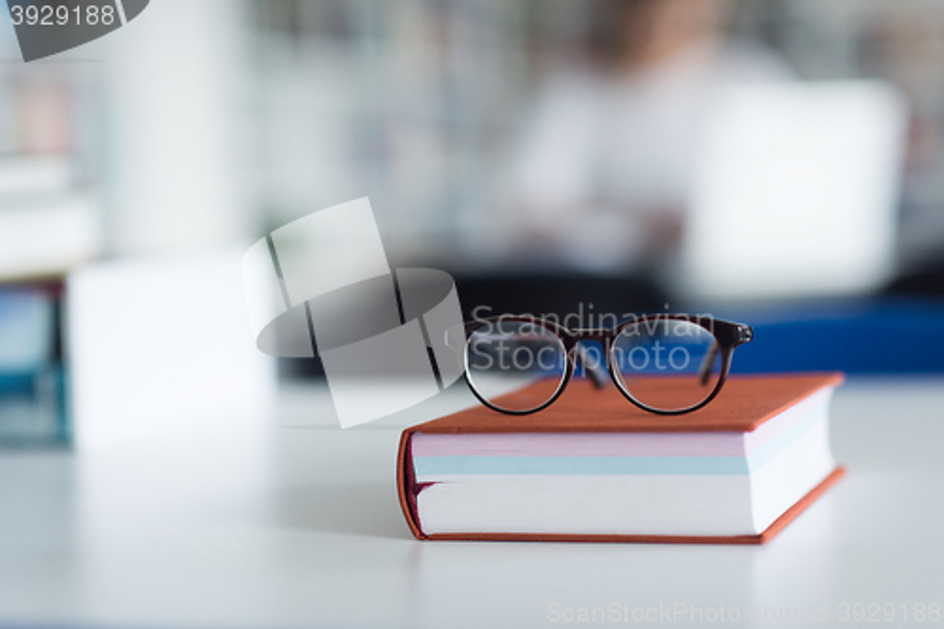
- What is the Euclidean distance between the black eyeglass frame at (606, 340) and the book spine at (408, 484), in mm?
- Roughly 111 mm.
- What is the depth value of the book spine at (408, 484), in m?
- Looks like 0.719 m.
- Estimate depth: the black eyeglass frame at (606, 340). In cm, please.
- Its depth is about 73.2 cm.
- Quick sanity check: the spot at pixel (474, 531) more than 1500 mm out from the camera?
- No.
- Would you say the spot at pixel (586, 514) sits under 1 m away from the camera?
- Yes.
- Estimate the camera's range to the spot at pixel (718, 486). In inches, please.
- About 26.8 in from the camera.
